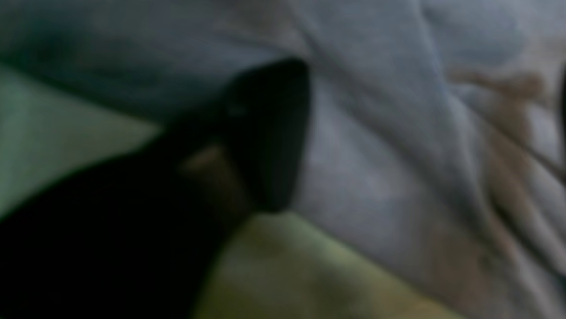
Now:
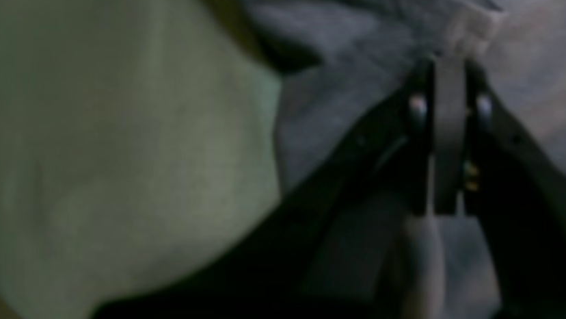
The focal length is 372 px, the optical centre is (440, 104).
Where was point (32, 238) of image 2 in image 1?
out of view
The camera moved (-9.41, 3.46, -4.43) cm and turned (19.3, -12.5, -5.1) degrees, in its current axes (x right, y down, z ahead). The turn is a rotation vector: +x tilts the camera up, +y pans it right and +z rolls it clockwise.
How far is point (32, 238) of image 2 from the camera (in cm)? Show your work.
In image 1: out of view, so can't triangulate
Depth by eye ≈ 13.5 cm
